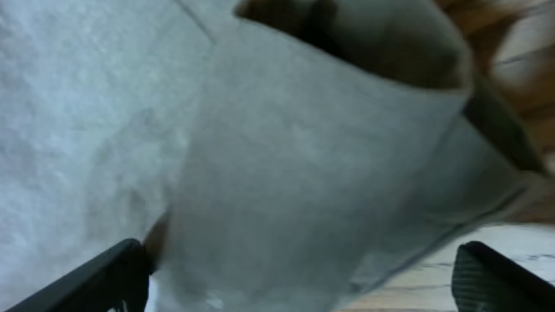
How far are the fingers' ends from the grey garment at (114, 103)? No need to be exact.
Answer:
Around 9 cm
